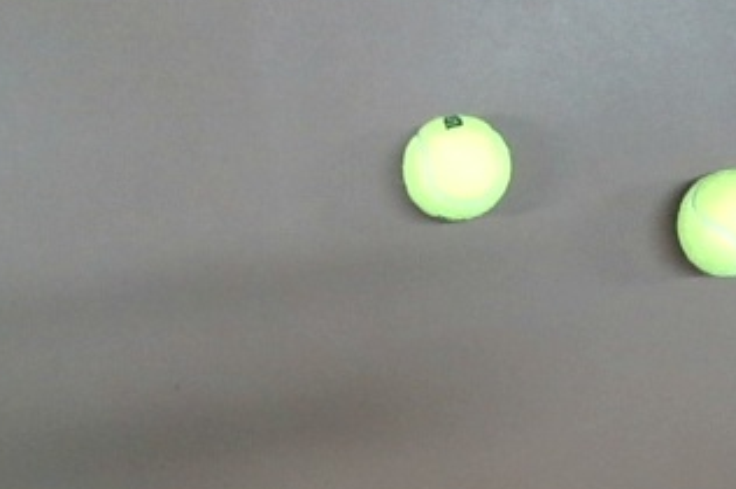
### Tell me the width of the tennis ball @ (455, 166) in the real world. I need it in centimetres. Return JSON.
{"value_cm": 6.6}

### Give the depth of the tennis ball @ (455, 166) relative to the camera. I need it in centimetres. Return JSON.
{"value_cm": 54.8}

